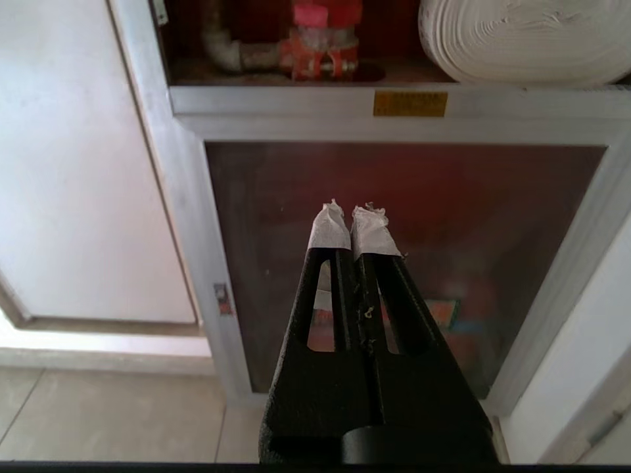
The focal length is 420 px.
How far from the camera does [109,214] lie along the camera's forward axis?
0.975 meters

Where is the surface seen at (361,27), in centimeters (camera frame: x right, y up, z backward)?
(7.0, 31.1, -63.7)

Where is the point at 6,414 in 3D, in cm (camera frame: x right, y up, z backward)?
(-89.3, -51.5, -122.6)

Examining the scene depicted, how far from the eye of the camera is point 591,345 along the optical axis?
0.709m

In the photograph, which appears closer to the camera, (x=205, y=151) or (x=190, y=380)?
(x=205, y=151)

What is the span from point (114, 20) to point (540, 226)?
0.763 metres

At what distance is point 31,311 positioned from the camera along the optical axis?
1.229 metres

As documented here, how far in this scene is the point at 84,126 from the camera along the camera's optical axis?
2.742ft

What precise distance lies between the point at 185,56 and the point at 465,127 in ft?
1.297

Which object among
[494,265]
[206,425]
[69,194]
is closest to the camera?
[494,265]

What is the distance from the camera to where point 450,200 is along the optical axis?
0.637 meters

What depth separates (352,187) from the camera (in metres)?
0.634

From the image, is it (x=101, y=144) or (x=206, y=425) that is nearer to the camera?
(x=101, y=144)

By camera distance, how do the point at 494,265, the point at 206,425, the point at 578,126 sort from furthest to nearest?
the point at 206,425
the point at 494,265
the point at 578,126

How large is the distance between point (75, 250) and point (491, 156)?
3.180 ft

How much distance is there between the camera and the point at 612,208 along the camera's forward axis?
2.019ft

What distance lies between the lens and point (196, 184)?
64.6 cm

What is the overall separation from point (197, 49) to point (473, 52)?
372 millimetres

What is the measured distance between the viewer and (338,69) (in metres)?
0.556

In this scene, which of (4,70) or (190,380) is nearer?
(4,70)

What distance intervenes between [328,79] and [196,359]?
985 millimetres

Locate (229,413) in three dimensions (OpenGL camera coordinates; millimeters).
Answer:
(-244, -507, -1222)

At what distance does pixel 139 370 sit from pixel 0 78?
889mm
